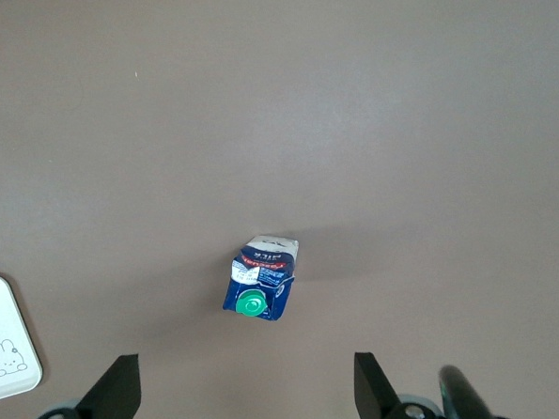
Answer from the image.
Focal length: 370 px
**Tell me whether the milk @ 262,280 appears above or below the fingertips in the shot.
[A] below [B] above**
B

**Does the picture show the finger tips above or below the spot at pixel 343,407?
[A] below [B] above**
B

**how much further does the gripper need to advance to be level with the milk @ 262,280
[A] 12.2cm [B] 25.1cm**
B

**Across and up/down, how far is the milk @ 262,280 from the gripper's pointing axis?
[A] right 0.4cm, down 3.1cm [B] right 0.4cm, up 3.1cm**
A

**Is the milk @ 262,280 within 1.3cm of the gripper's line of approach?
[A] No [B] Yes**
A

